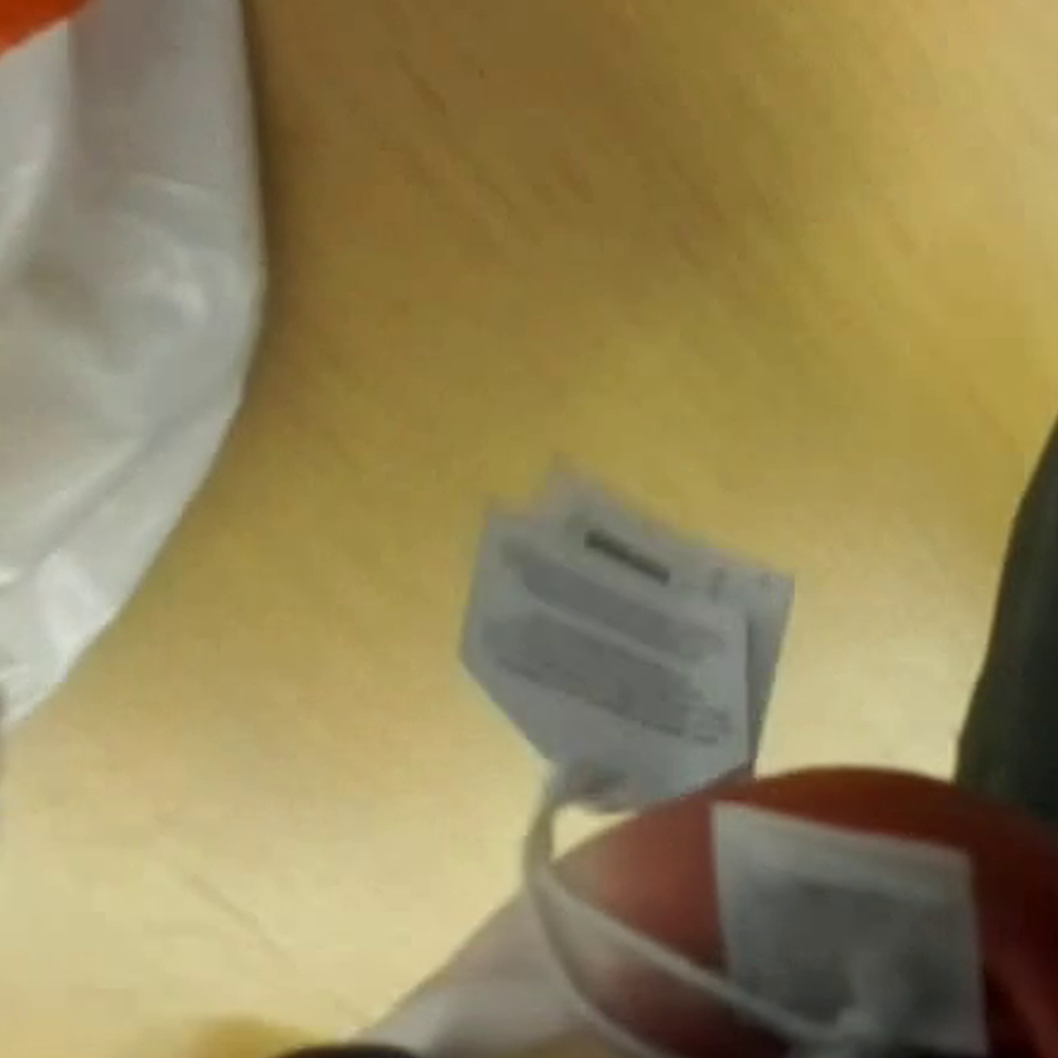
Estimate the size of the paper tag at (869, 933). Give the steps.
Real span ≈ 1.9 cm
Opposite edges: (720, 904), (980, 956)
Apparent span = √((980 − 720)² + (956 − 904)²) = 265 px
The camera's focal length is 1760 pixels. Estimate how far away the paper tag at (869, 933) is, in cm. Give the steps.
Depth = focal length × real span / apparent span = 1760 × 1.9 / 265 = 12.6 cm
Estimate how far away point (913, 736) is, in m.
0.327
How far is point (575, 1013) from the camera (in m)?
0.130
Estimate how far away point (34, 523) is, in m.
0.266
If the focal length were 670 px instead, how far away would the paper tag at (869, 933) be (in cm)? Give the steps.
Depth = focal length × real span / apparent span = 670 × 1.9 / 265 = 4.8 cm
